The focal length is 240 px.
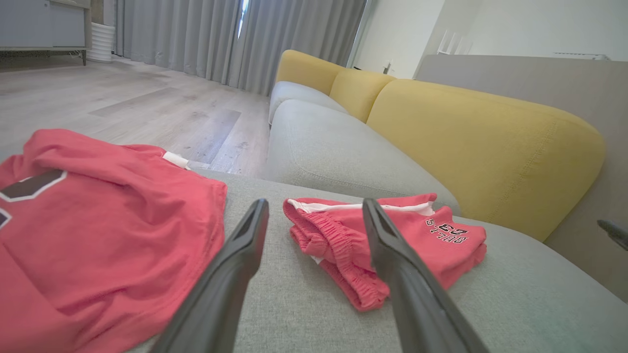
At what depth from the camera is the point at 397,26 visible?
2140 mm

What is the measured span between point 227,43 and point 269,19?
2.042ft

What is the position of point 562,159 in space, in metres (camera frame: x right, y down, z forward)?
(0.664, -0.074, 0.610)

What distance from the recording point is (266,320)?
0.576ft

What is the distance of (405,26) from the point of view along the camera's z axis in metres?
1.997

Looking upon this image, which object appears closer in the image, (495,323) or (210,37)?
(495,323)

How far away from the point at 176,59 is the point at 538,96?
12.127 ft

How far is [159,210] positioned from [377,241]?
183mm

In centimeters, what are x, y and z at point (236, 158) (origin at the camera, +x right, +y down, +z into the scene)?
(-42.2, -15.8, 130.9)

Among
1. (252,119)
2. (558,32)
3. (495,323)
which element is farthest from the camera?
(252,119)

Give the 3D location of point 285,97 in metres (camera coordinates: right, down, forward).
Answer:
(-0.195, -0.620, 1.653)

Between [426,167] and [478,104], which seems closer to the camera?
[478,104]

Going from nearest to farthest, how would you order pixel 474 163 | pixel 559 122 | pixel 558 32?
pixel 559 122 → pixel 474 163 → pixel 558 32

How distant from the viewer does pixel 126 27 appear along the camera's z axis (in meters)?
2.792

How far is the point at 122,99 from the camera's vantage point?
1603 mm

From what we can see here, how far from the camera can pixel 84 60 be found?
6.781 ft

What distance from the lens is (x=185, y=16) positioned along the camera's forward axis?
2.890 m

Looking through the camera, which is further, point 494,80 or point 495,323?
point 494,80

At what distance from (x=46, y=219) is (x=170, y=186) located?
9.5cm

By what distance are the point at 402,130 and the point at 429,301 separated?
1.253 metres

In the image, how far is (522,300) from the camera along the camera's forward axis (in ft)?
0.940

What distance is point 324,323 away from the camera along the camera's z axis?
0.187 m

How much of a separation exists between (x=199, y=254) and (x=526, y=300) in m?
0.382
